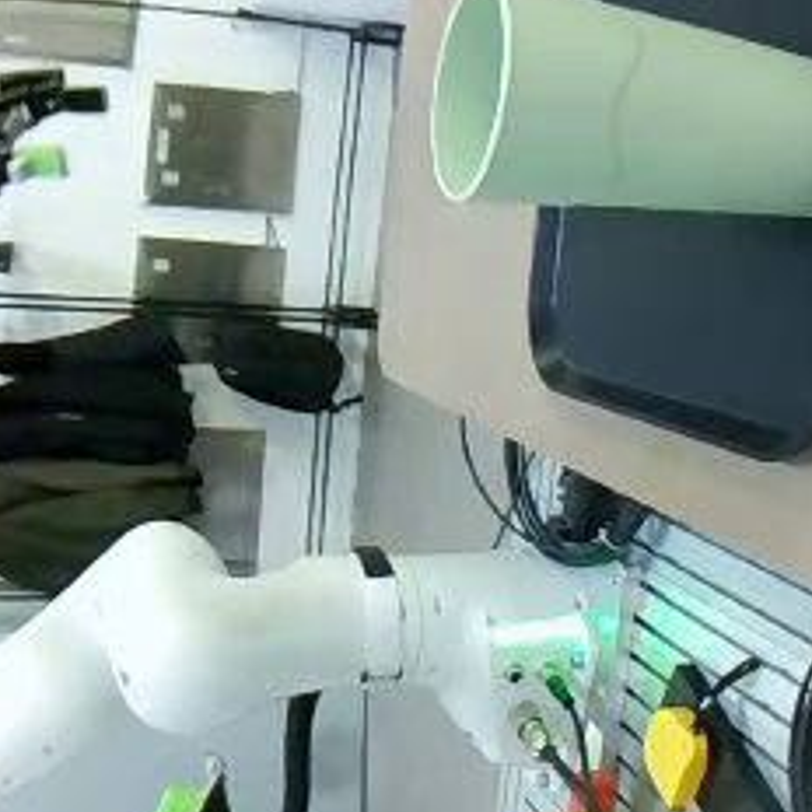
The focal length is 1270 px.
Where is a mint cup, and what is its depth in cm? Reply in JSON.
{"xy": [565, 103], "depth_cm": 43.4}
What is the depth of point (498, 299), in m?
0.889
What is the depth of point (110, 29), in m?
4.017
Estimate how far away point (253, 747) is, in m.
4.373
